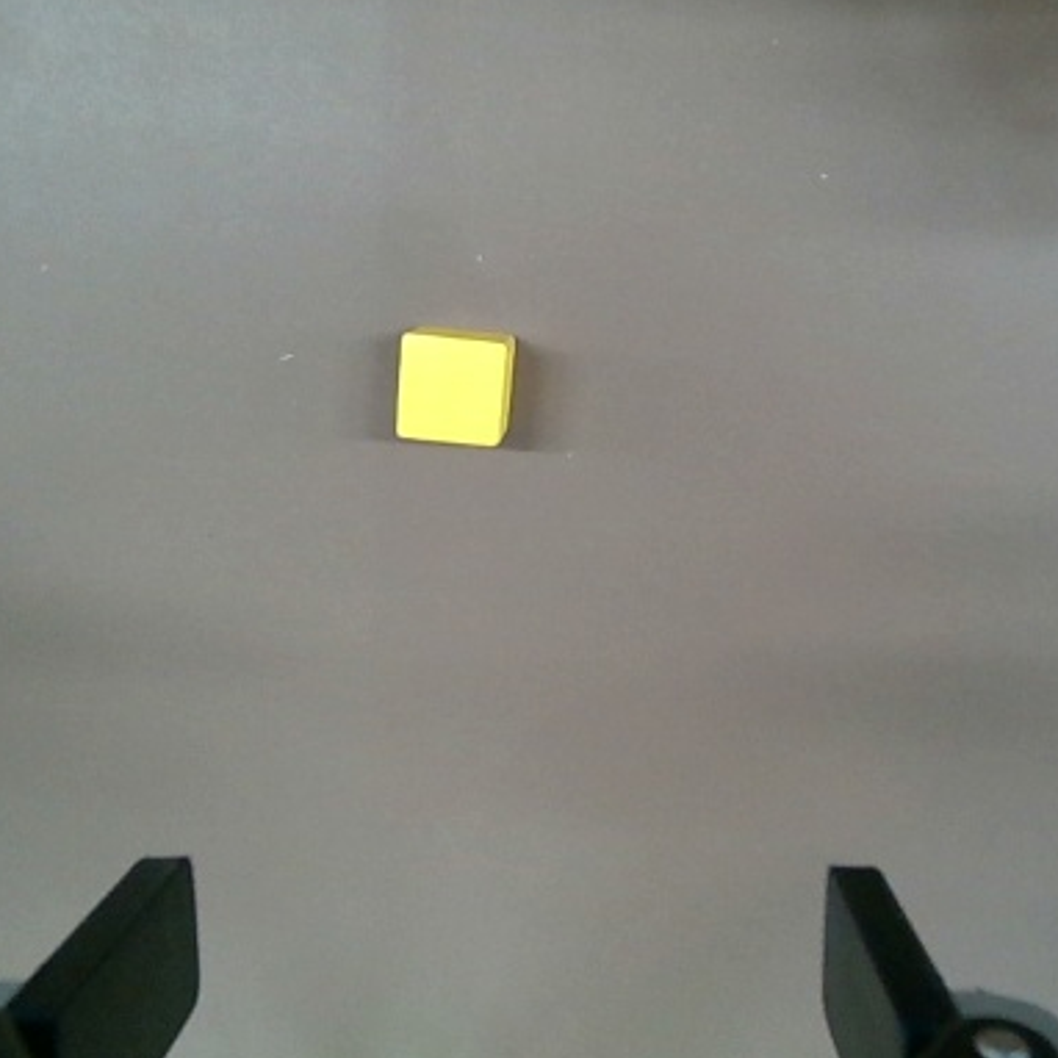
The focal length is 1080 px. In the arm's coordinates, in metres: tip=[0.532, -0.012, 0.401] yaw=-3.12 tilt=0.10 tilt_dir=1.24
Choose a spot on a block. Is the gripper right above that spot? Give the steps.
Block: pixel (452, 386)
Going straight down, the gripper lands at: (588, 455)
Error right in the image ≈ -0.061 m
Error up in the image ≈ 0.042 m
Image right, in the arm's axes = (cos(yaw), sin(yaw)) = (cos(-3.12), sin(-3.12)) = (-1.000, -0.022)
Image up, in the arm's axes = (-sin(yaw), cos(yaw)) = (0.022, -1.000)
Move = error right × image right + error up × image up = -0.061 × (-1.000, -0.022) + 0.042 × (0.022, -1.000) = (0.062, -0.041) m
New position = tip + move = (0.532, -0.012) + (0.062, -0.041) = (0.594, -0.053) m
Distance to move = √(0.062² + (-0.041)²) = 0.074 m
Lined up (within 0.02 m)? 0.074 ≥ 0.02, so no
